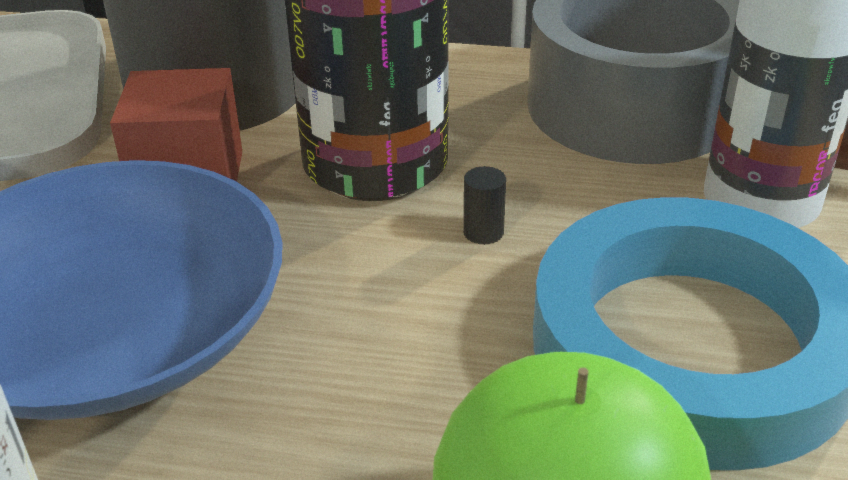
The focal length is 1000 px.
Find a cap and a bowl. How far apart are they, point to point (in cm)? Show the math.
Cap: at (484, 205), depth ~ 38.9 cm
Bowl: at (126, 283), depth ~ 37.9 cm
Gap in the image plane ~ 13.9 cm
Depth gap = 38.9 - 37.9 = 1.0 cm
Distance = sqrt(gap in the image plane**2 + depth gap**2) = sqrt(13.9**2 + 1.0**2) = 13.9 cm
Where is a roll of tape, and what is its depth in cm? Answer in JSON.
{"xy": [732, 257], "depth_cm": 37.1}
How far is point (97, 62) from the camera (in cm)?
50.4
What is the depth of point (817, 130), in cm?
37.7
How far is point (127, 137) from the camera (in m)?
0.401
